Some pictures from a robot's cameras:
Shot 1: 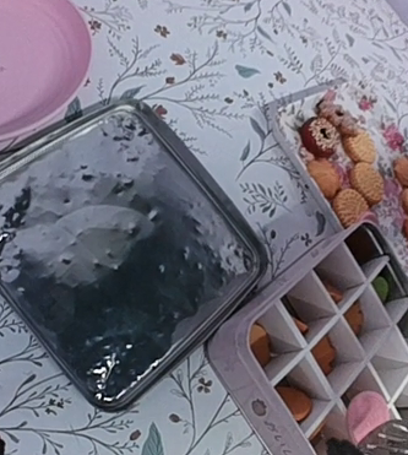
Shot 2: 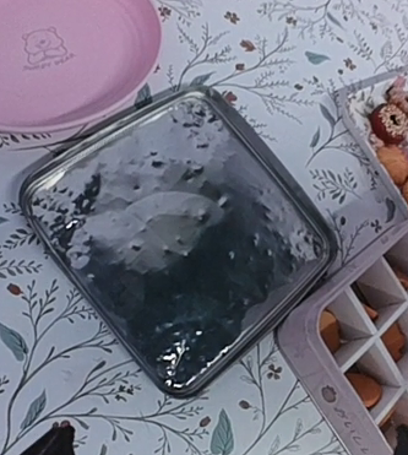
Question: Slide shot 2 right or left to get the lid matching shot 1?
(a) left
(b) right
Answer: (a) left

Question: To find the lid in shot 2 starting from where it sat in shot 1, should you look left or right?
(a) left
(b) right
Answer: (b) right

